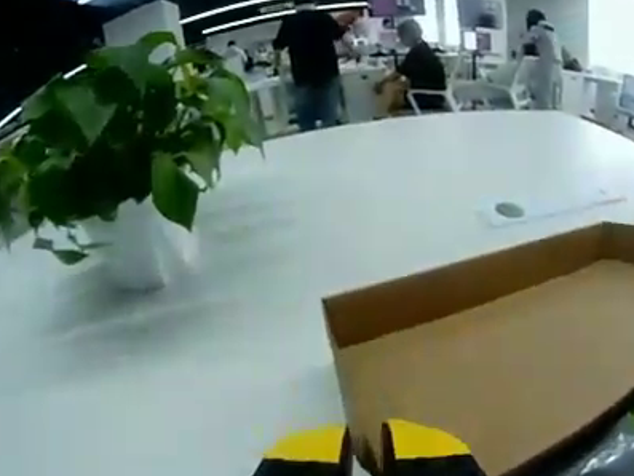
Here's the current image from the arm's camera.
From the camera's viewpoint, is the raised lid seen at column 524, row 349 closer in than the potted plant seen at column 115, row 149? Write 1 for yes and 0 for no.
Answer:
1
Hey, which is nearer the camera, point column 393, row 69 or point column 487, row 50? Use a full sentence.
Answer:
Between point column 487, row 50 and point column 393, row 69, the nearer to the camera turns out to be point column 393, row 69.
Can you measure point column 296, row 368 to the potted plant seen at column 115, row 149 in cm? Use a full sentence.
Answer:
The distance of point column 296, row 368 from the potted plant seen at column 115, row 149 is about 25.9cm.
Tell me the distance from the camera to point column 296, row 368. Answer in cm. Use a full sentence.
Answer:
The scene depth at point column 296, row 368 is 26.2cm.
